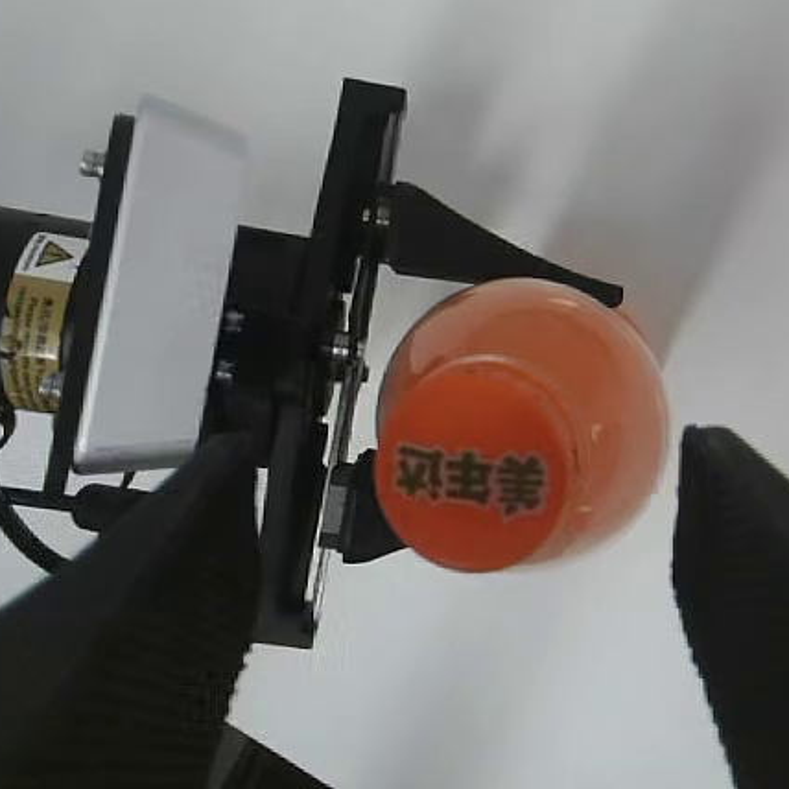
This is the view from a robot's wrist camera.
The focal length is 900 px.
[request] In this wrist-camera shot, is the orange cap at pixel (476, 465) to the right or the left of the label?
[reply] Right.
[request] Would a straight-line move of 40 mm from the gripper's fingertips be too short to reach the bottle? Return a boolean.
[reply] False
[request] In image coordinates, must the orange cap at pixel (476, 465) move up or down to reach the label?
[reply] Up.
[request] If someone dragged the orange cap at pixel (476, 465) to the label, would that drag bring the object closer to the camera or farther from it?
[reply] Farther.
